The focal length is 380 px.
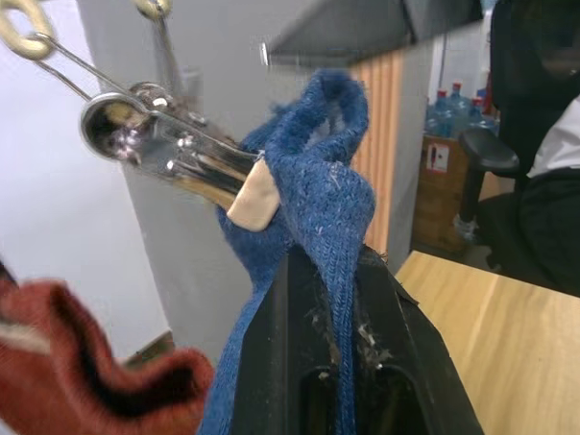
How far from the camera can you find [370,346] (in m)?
0.061

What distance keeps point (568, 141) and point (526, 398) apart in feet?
2.392

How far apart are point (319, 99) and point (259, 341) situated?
2.94 inches

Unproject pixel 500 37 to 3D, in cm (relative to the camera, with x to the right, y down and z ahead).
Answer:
(51.4, -43.9, 90.4)

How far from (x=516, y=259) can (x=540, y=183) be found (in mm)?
186

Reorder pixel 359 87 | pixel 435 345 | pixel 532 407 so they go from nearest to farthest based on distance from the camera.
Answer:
pixel 435 345 < pixel 359 87 < pixel 532 407

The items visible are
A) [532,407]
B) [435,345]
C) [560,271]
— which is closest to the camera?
[435,345]

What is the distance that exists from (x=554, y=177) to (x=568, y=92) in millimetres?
193

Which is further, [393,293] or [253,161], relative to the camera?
[253,161]

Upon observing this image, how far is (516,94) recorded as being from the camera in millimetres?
915

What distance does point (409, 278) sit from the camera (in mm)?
416

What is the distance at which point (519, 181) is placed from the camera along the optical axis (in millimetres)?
973

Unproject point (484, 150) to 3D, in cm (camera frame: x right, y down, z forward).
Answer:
(42.1, -14.6, 80.7)

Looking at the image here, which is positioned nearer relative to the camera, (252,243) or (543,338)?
(252,243)

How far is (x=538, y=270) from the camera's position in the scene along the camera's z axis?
86.0 cm

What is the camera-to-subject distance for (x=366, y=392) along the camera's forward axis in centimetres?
6.0

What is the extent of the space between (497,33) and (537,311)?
32.10 inches

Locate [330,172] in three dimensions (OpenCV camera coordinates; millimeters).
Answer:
(9, -10, 81)

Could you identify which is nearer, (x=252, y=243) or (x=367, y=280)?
(x=367, y=280)

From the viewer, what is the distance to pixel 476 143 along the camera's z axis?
825 millimetres

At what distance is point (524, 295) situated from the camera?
382 mm

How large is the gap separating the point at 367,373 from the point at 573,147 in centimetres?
95.4

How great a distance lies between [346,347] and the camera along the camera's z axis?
64mm
